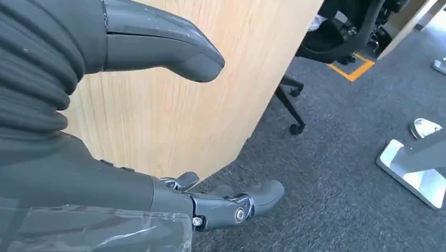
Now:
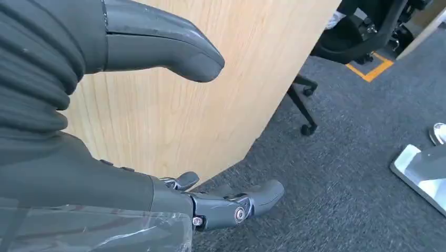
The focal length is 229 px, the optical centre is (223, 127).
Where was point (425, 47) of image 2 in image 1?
[403, 48]
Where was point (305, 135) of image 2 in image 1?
[295, 134]
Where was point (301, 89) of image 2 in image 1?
[288, 90]
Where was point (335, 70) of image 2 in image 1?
[320, 71]
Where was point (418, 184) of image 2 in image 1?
[403, 176]
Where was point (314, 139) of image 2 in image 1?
[303, 138]
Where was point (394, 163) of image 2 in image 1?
[380, 157]
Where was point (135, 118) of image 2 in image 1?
[130, 118]
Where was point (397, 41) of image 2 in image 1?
[376, 42]
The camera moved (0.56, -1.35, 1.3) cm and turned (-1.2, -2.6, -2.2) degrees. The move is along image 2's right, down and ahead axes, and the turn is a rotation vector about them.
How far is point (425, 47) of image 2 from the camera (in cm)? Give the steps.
Same point in image 1: (403, 48)
Lens distortion: small
With the camera's turn undone = (403, 48) rotated by (1.2, 2.6, 2.2) degrees = (425, 47)
Disparity in x = 425 - 425 = 0 px, too small to triangulate
Depth ≈ 248.9 cm
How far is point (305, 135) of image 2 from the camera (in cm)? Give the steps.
Same point in image 1: (295, 134)
Lens distortion: small
With the camera's turn undone = (295, 134) rotated by (1.2, 2.6, 2.2) degrees = (306, 132)
Disparity in y = 132 - 135 = -3 px, too small to triangulate
Depth ≈ 116.3 cm
